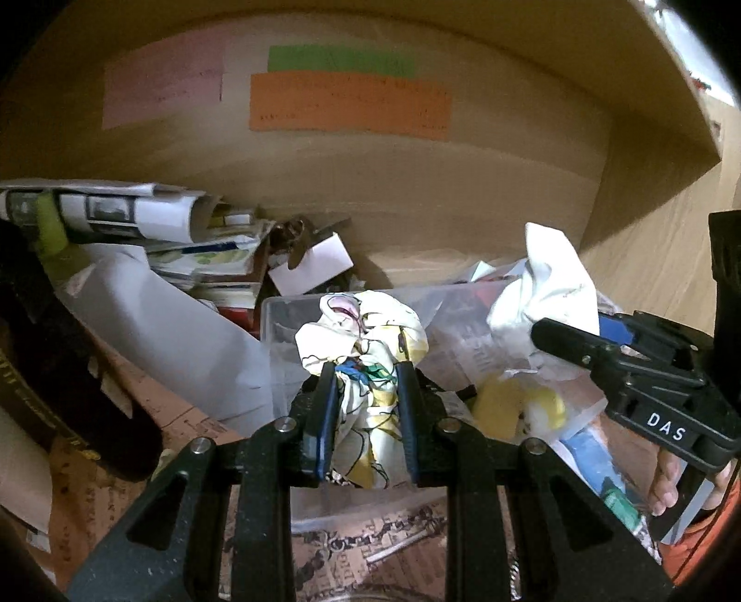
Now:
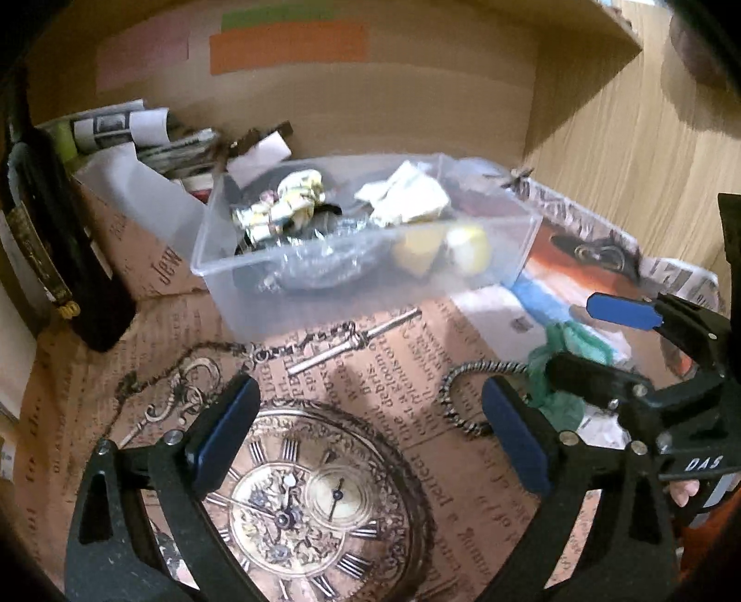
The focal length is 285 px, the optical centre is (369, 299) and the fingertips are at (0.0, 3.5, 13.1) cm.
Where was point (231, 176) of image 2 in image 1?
[283, 299]
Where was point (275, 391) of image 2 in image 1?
[354, 578]
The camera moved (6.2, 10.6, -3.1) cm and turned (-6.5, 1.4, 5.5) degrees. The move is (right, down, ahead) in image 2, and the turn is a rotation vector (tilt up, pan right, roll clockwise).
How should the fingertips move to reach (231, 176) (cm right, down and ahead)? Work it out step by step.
Match in image 1: (283, 299)
Lens distortion: too large to triangulate
Estimated depth ≈ 23.8 cm
Right of the camera ≈ -13.6 cm
Down from the camera ≈ -12.1 cm
From the fingertips = (right, down, depth) − fingertips = (-13.6, -12.1, 23.8) − (0.0, 3.5, 13.1) = (-13.6, -15.6, 10.7) cm
Is that point where the fingertips would close? no
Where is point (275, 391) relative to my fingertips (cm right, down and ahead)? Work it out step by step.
Match in image 1: (354, 578)
Lens distortion: too large to triangulate
Estimated depth ≈ 16.3 cm
Right of the camera ≈ -5.8 cm
Down from the camera ≈ 5.7 cm
From the fingertips = (right, down, depth) − fingertips = (-5.8, 5.7, 16.3) − (0.0, 3.5, 13.1) = (-5.8, 2.2, 3.2) cm
Is that point where the fingertips would close? no
